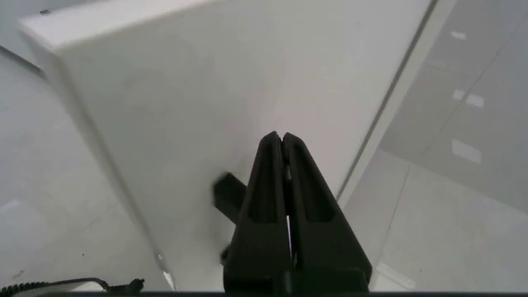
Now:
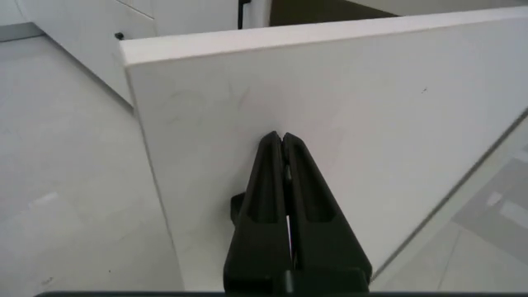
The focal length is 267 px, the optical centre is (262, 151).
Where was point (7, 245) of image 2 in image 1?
out of view
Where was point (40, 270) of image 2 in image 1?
[8, 267]
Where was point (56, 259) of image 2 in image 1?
[24, 255]
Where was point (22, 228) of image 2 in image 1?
out of view
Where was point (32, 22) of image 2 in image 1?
out of view
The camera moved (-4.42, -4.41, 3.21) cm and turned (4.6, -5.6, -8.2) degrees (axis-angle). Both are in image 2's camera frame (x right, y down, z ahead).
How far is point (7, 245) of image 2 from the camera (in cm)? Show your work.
In image 1: out of view, so can't triangulate
Depth ~ 68.7 cm
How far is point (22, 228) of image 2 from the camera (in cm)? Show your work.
In image 1: out of view, so can't triangulate
Depth ~ 72.3 cm
